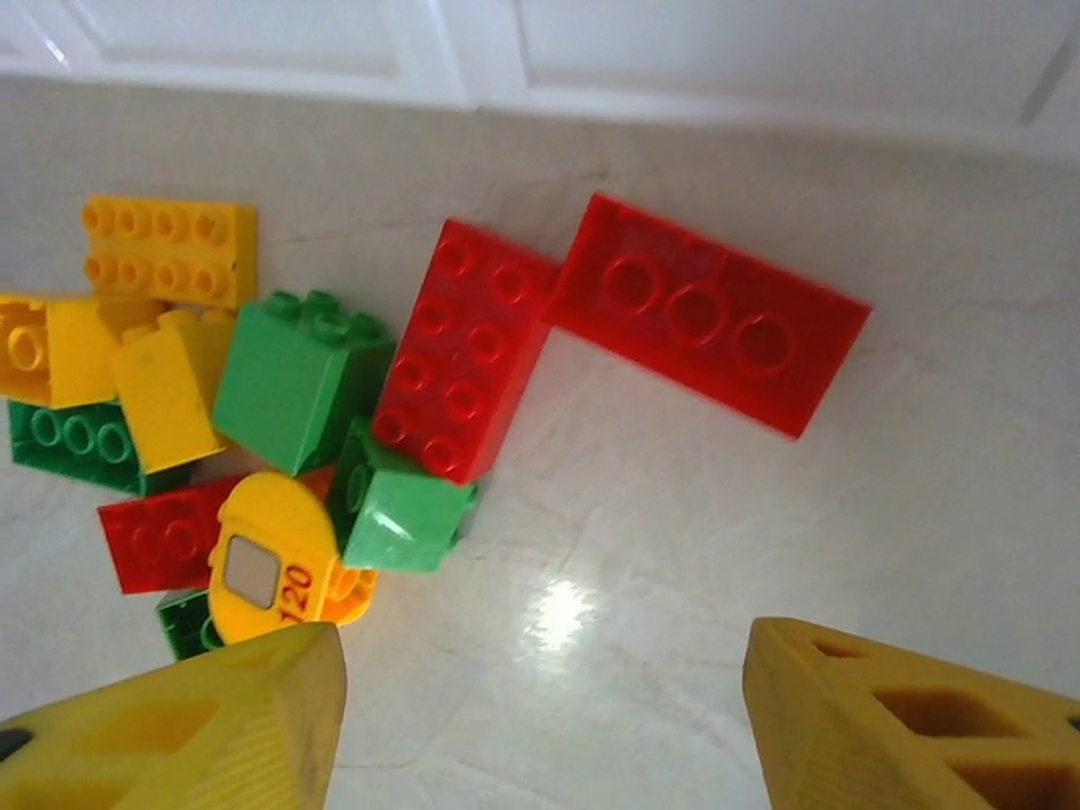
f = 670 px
**Question:** If a visual-servo error is the studded red block at x=721, y=321's pixel position minus the green block at x=309, y=363's, does the x part of that error point right or left?
**Answer:** right

**Question:** Suppose a hand passes sideways just in front of the lens, blocking the green block at x=309, y=363 earlier than the studded red block at x=721, y=321. From which side, right or left, did it enter?
**Answer:** left

**Question:** Of the two sideways gaps around the yellow-orange lego at x=181, y=252, is the gap to the left border the larger one?
**Answer:** no

